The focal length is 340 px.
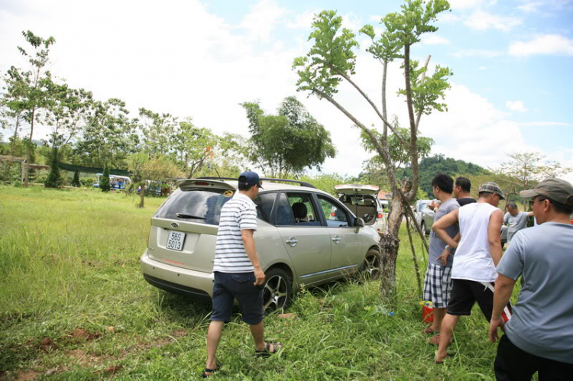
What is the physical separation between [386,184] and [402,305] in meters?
13.4

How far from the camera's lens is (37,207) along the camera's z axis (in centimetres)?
1252

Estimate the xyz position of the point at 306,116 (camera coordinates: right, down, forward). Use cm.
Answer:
(126, -461, 2138)

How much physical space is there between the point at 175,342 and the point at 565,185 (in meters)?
3.44

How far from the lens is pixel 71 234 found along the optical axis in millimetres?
7148

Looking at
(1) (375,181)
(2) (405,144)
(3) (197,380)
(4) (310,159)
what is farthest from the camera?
(4) (310,159)

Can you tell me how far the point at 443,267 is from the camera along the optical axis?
348 cm

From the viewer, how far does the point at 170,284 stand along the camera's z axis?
3.78 meters

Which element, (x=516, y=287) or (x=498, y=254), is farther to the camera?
(x=516, y=287)

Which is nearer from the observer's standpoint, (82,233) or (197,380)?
(197,380)

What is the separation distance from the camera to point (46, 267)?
4.80 metres

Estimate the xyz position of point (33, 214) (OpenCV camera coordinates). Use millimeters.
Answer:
(-7444, 698, 10125)

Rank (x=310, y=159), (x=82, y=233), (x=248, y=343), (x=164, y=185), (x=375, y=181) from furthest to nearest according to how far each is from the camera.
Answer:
(x=164, y=185) > (x=310, y=159) > (x=375, y=181) > (x=82, y=233) > (x=248, y=343)

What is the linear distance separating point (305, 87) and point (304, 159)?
17.3m

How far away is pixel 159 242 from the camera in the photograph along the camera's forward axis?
13.2ft

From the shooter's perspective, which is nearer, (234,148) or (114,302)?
(114,302)

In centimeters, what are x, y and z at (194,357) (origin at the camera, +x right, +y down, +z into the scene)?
(-82, 150, 308)

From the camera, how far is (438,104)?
3.76 m

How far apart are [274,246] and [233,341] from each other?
1.10 metres

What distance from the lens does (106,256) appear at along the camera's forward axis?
625 centimetres

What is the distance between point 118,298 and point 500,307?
4.17m

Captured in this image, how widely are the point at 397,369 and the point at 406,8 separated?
11.5 feet

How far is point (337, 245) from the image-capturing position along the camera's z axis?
16.3 feet
